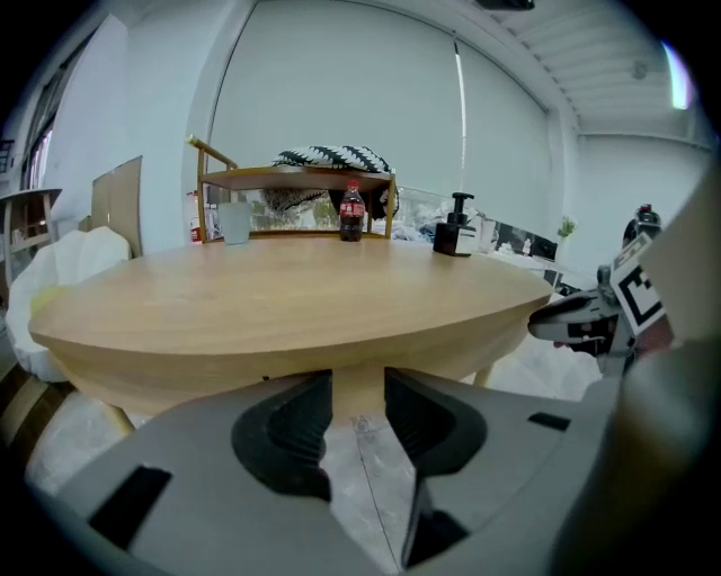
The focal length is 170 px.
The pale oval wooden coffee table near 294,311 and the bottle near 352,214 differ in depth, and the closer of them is the pale oval wooden coffee table.
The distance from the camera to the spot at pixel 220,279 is 140 mm.
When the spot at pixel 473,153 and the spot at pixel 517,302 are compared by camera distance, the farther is the spot at pixel 473,153.
